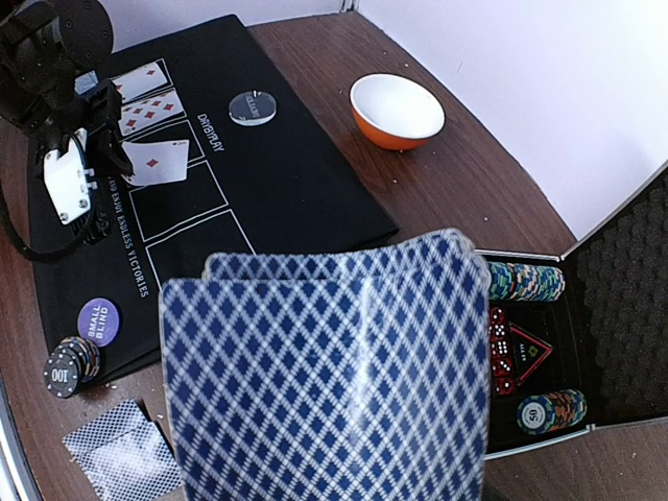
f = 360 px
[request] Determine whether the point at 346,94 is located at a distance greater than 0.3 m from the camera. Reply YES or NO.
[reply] YES
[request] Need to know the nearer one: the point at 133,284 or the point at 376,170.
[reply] the point at 133,284
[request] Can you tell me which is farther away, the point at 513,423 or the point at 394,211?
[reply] the point at 394,211
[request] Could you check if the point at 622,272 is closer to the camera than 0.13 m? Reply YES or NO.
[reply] NO
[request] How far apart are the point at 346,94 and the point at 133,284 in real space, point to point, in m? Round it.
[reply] 0.37 m
